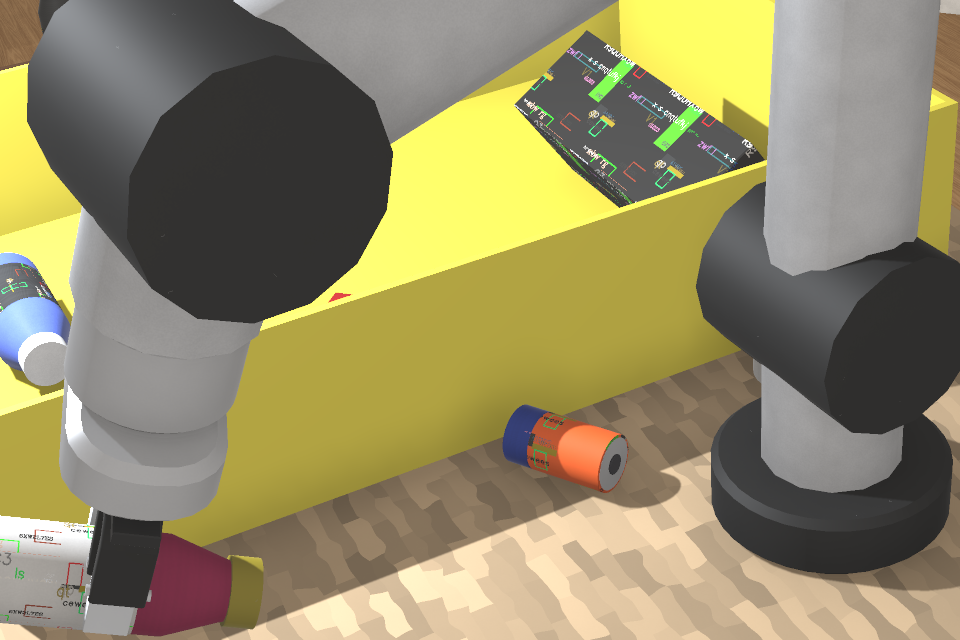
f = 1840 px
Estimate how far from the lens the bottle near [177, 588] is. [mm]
It's 747mm away.
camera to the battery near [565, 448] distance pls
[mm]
The depth is 988mm.
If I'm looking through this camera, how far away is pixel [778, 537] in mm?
That's 922mm.
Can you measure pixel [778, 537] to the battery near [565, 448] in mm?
roughly 129mm
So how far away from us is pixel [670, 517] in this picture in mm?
About 975mm from the camera.
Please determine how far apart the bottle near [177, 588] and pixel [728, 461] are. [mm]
About 328mm apart.
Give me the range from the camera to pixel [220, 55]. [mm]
Roughly 580mm from the viewpoint.
